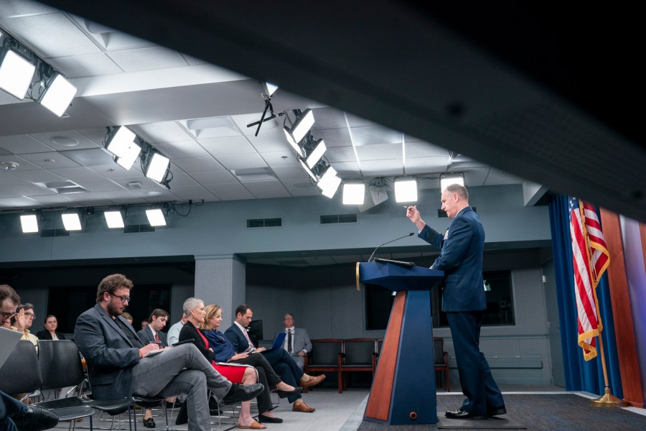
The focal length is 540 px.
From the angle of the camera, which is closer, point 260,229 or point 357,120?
point 357,120

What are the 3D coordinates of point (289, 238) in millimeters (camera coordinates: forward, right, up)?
(8445, -525, -355)

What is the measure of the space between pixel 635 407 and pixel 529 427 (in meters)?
2.10

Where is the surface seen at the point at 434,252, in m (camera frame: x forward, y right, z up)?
(9.70, 2.01, -0.67)

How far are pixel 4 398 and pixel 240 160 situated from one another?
4783 millimetres

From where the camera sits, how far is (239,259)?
29.1ft

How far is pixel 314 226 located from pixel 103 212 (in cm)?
363

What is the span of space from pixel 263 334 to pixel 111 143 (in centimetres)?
632

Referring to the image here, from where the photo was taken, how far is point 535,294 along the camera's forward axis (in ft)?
32.0

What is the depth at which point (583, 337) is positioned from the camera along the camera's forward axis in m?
4.91

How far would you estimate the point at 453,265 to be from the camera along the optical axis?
3137mm

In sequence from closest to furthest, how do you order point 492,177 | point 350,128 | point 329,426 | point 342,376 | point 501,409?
point 501,409
point 329,426
point 350,128
point 492,177
point 342,376

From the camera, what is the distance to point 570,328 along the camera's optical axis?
6.58 metres

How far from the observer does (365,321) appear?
10734 millimetres

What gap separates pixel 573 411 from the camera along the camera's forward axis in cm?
364

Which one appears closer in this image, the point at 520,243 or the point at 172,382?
the point at 172,382

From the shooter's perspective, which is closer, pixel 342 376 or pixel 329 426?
pixel 329 426

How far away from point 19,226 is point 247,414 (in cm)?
668

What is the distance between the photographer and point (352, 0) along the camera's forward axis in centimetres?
44

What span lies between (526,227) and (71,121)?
6033 mm

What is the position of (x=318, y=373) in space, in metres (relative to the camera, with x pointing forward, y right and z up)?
(9.47, -0.08, -2.78)

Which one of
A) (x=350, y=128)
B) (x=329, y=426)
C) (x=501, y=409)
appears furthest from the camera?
(x=350, y=128)

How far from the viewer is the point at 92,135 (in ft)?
19.6
